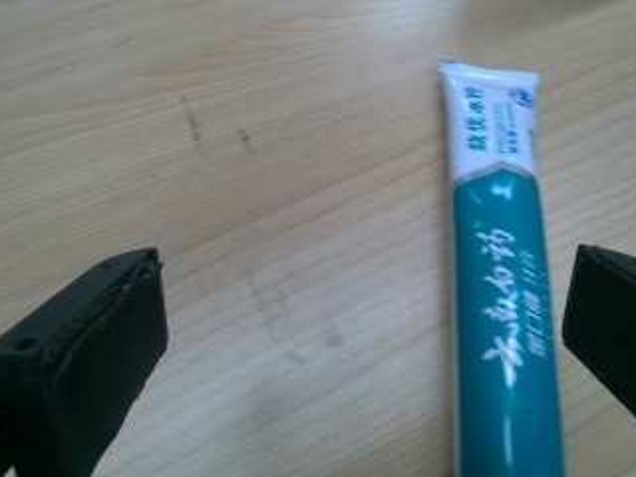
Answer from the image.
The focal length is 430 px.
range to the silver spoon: not found
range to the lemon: no lemon in this image
